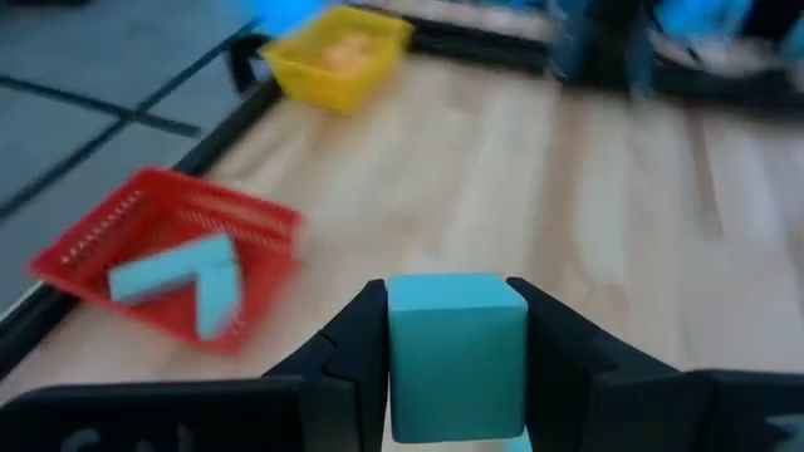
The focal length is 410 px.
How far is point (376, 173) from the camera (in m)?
0.406
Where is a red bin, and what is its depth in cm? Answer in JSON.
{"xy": [170, 245], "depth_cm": 34.3}
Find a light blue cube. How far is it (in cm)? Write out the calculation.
Pixel: (455, 352)
Opposite edges: (390, 364), (527, 361)
Apparent span = sqrt((527 - 390)^2 + (364 - 361)^2) = 137 px
True span: about 2.9 cm
Depth = focal length * true span / apparent span = 410 * 2.9 / 137 = 8.7 cm
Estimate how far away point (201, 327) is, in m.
0.282
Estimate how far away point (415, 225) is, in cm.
36.5
